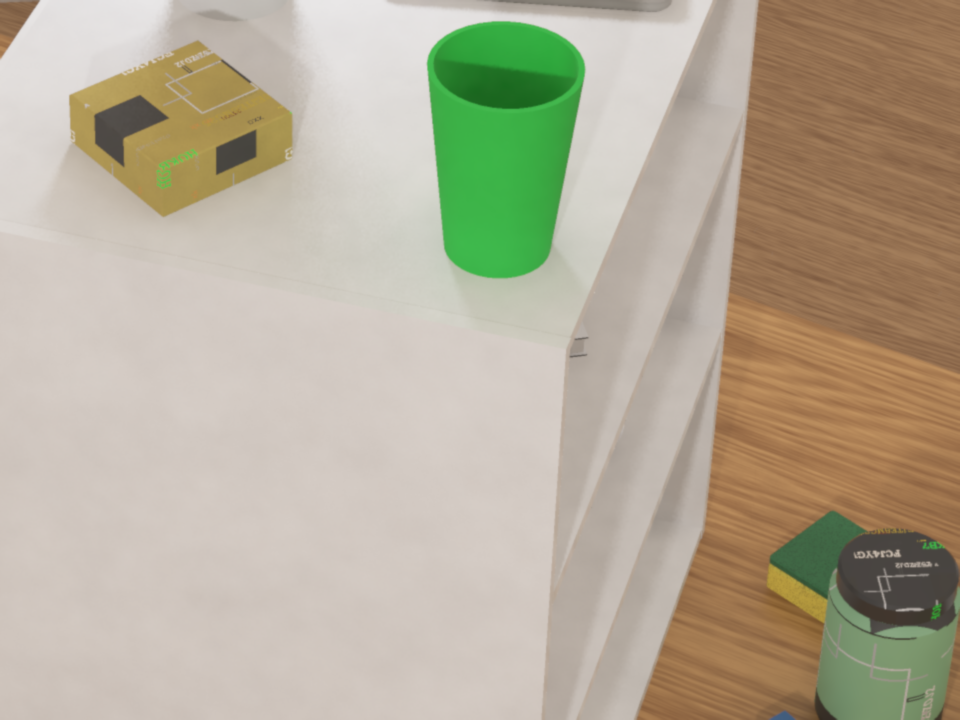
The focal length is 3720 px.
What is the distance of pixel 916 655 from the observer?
2120 millimetres

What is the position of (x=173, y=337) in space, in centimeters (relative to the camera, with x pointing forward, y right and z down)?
(174.3, -14.4, -1.1)

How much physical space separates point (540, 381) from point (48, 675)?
363 millimetres

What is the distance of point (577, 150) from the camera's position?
1.798 meters

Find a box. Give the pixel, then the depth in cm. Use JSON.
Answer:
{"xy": [180, 127], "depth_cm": 175.2}

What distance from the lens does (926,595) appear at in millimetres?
2108

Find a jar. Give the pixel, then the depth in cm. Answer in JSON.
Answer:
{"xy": [888, 629], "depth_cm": 211.0}

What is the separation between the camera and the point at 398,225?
174.7cm

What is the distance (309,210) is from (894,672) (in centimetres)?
55.0

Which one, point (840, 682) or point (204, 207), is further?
point (840, 682)

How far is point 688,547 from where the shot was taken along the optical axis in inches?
90.33

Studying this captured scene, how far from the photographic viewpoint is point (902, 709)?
2.147 meters

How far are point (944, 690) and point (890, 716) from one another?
40 mm

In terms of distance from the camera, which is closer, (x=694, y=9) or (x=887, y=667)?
(x=694, y=9)

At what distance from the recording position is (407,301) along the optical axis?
1.704 metres

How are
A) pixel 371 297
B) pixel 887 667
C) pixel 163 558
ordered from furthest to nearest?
pixel 887 667 → pixel 163 558 → pixel 371 297

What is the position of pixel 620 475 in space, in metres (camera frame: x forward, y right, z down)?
(2.101, 0.079, 0.065)

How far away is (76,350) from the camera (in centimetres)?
176.5

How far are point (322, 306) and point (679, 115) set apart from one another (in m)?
0.448
